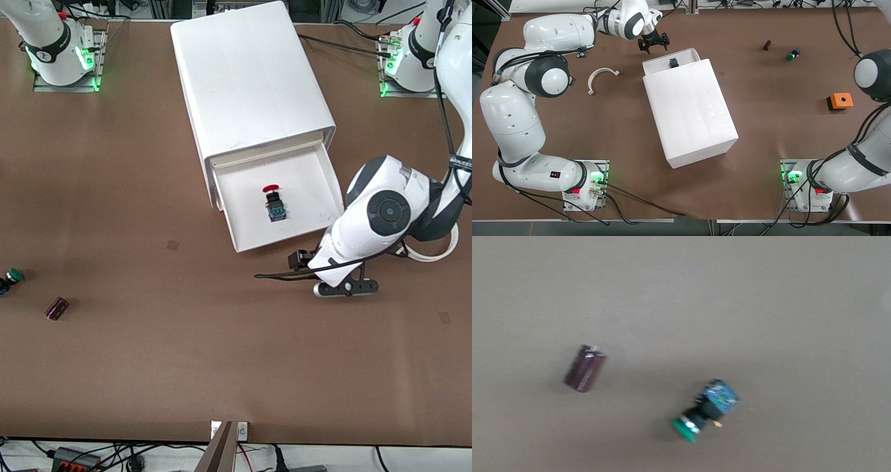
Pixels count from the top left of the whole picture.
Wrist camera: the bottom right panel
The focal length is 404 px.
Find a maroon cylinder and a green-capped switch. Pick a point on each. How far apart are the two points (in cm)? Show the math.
Maroon cylinder: at (585, 367), depth ~ 46.8 cm
Green-capped switch: at (703, 412), depth ~ 48.0 cm
Gap in the image plane ~ 14.8 cm
Depth gap = 48.0 - 46.8 = 1.2 cm
Distance = sqrt(gap in the image plane**2 + depth gap**2) = sqrt(14.8**2 + 1.2**2) = 14.8 cm
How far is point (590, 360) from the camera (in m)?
0.467
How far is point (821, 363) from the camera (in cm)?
48.6
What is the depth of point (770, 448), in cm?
50.8
